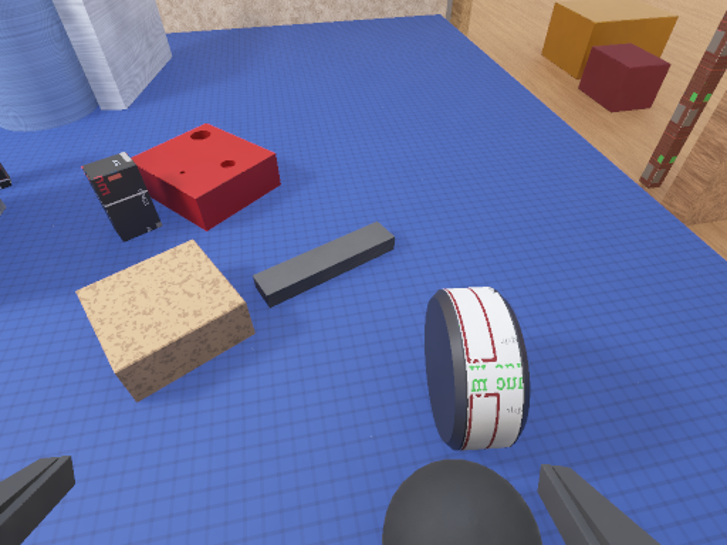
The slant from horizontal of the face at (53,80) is 88 deg.
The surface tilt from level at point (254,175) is 89 deg.
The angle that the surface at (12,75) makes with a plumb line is 2 deg.
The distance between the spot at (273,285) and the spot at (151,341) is 3.6in.
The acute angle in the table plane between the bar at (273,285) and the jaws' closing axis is 35 deg.
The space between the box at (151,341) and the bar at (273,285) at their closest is 0.8in.
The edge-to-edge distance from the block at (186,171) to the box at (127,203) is 0.5in.
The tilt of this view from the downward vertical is 45 deg.
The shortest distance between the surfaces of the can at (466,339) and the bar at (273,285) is 3.8in.
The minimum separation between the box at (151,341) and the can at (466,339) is 4.6in.
